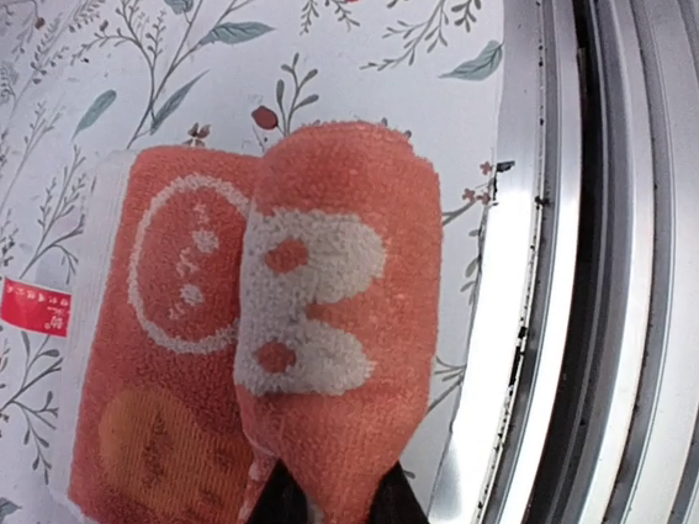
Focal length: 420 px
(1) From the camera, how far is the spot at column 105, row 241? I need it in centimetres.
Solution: 11.6cm
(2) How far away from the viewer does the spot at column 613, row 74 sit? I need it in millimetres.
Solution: 129mm
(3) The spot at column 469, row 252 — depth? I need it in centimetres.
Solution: 12.0cm
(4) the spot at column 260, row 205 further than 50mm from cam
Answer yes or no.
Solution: yes
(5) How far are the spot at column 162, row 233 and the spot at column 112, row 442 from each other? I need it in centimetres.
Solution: 6.6cm
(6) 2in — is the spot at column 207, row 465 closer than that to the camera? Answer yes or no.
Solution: no
